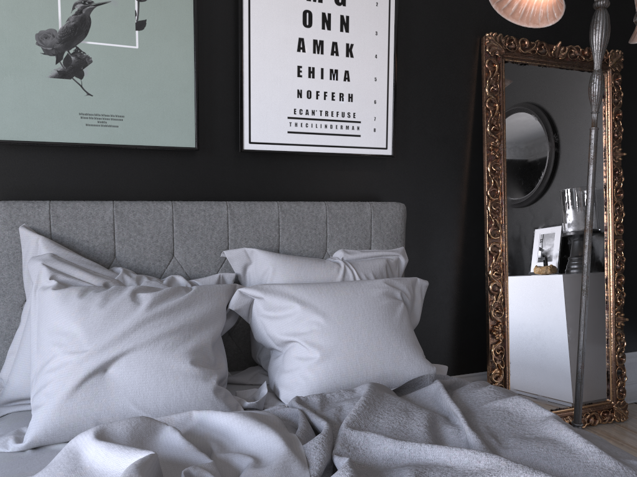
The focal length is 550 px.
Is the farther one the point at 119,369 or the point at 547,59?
the point at 547,59

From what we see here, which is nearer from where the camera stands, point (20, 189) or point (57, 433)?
point (57, 433)

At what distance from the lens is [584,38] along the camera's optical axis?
3.20 m

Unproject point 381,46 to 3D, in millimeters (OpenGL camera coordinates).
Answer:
(304, 989, -2680)

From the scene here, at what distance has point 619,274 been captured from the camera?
3266mm

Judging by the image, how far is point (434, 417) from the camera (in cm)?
159

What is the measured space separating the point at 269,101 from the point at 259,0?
0.44 m

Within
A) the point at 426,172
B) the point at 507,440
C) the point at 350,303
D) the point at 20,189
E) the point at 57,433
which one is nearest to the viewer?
the point at 507,440

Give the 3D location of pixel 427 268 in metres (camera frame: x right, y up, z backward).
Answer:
(0.58, -0.10, -2.96)

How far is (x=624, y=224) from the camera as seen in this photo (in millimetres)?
3460

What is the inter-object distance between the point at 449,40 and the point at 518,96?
50cm

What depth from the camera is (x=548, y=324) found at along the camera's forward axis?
3.10 meters

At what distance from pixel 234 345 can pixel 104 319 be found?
0.76m

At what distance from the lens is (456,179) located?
297 centimetres

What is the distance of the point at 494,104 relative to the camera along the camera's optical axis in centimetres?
294

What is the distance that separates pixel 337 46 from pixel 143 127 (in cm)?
98

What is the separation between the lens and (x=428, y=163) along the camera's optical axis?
114 inches

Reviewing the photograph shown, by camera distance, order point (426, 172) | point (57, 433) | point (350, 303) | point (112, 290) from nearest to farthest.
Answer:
point (57, 433) → point (112, 290) → point (350, 303) → point (426, 172)

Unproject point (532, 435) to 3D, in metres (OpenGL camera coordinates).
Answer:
(0.59, -0.51, -1.53)

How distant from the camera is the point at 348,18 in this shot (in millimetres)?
2604

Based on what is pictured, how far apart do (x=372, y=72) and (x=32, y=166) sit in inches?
62.0

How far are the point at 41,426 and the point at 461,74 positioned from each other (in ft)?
8.20

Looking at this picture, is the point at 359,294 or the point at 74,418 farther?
the point at 359,294
